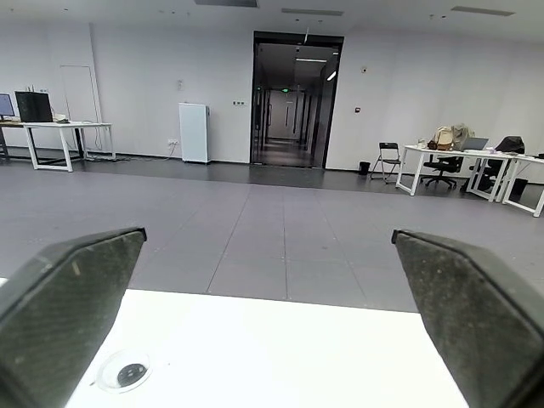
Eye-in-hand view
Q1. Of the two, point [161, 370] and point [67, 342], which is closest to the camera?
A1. point [67, 342]

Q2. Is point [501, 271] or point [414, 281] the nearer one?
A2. point [501, 271]

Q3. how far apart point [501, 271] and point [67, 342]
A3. 10.8 centimeters

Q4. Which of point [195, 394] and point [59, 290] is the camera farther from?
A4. point [195, 394]

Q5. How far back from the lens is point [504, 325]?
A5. 5.5 centimeters

